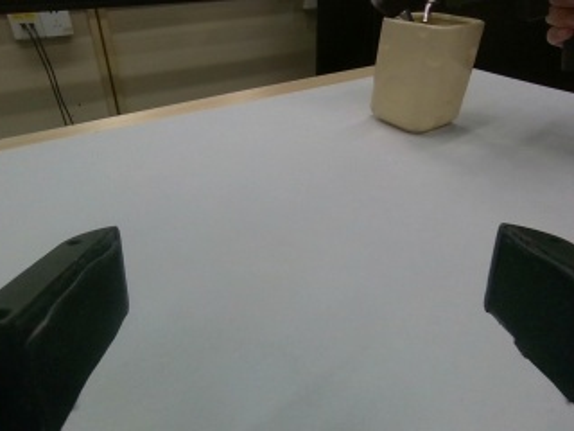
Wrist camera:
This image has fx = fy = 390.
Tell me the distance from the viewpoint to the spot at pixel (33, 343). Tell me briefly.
5.8 cm.
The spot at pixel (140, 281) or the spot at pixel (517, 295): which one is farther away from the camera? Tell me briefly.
The spot at pixel (140, 281) is further away.
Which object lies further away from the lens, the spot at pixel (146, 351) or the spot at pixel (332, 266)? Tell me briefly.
the spot at pixel (332, 266)
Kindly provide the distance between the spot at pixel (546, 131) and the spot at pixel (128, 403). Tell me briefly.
It comes to 49.1 cm.
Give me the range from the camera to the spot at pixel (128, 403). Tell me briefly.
Its depth is about 17.6 cm.
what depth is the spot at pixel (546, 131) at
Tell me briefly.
I'd say 45.0 cm.
